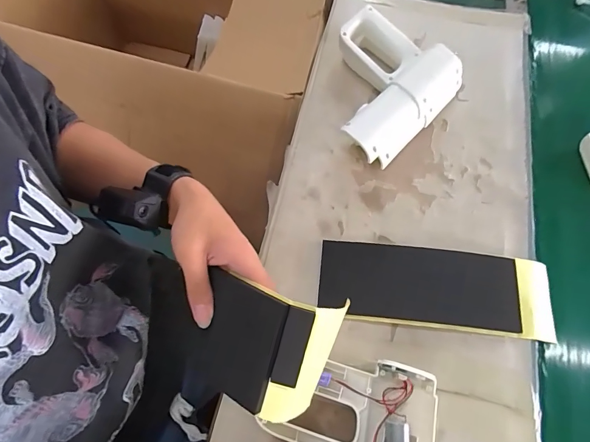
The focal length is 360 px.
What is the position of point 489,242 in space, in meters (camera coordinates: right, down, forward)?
(0.248, 0.027, 0.463)

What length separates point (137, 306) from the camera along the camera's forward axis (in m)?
0.454

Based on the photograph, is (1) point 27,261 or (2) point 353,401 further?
(2) point 353,401

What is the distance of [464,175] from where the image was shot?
1.682ft

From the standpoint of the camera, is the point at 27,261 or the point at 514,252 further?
the point at 514,252

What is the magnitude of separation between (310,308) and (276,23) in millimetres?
649

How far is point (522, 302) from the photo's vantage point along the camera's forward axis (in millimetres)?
437

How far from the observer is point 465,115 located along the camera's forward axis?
1.835 feet

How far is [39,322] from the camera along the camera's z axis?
27.8 centimetres

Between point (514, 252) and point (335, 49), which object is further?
point (335, 49)

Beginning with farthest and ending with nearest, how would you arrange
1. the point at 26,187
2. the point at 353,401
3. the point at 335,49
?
the point at 335,49 > the point at 353,401 > the point at 26,187

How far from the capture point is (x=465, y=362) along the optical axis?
1.360ft

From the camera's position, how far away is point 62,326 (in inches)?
12.09

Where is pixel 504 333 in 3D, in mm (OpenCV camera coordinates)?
(247, 132, 428)

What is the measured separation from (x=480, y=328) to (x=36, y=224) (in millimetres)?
454

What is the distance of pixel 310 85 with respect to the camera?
1.924 ft

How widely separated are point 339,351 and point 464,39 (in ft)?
1.818

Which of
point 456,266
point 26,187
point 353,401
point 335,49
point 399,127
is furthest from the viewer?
point 335,49

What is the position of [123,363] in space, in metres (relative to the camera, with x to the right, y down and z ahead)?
(-0.183, 0.151, 0.386)

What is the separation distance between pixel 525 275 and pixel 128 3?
1.102 m

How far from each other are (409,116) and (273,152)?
0.708ft

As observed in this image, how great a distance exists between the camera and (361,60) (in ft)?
1.781

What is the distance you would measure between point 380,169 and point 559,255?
290 mm
